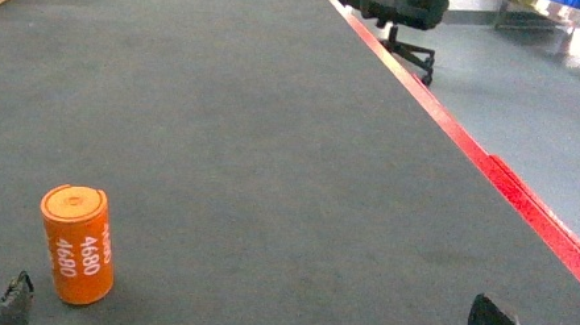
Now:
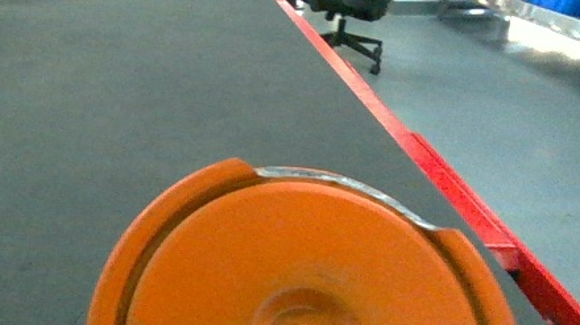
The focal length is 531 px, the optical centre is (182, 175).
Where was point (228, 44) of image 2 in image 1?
[288, 52]
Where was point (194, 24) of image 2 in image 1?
[252, 30]
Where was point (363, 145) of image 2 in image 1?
[437, 166]
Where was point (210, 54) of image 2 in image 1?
[270, 62]
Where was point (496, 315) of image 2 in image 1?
out of view
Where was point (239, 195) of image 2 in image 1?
moved
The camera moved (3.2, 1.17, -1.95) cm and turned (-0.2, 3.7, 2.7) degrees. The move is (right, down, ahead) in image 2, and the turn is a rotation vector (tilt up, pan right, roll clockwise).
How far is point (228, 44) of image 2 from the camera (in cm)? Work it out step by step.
Match in image 1: (288, 52)
Lens distortion: small
With the camera's turn undone = (288, 52) rotated by (0.2, -3.7, -2.7) degrees = (247, 47)
Shift in x = 247 - 228 = 19 px
Pixels from centre = 247 - 182 = 65 px
Depth = (focal length × move right - pixels from centre × move ahead) / shift = (531 × 3.2 - 65 × (-1.95)) / 19 = (1699.2 - (-126.75)) / 19 = 1825.95 / 19 = 96.1 cm
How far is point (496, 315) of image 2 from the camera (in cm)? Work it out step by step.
Match in image 1: out of view, so can't triangulate
Estimated depth ≈ 6.6 cm
